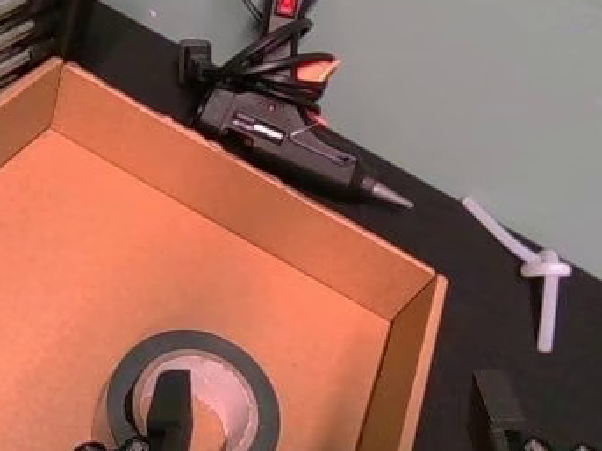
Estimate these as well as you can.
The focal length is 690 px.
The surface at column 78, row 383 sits 25.4cm from the camera.
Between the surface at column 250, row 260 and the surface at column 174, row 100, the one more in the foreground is the surface at column 250, row 260.
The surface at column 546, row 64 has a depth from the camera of 35.0cm.
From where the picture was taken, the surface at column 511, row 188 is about 40.3cm away.
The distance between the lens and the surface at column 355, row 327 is 32.4cm.
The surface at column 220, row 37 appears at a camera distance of 40.7cm.
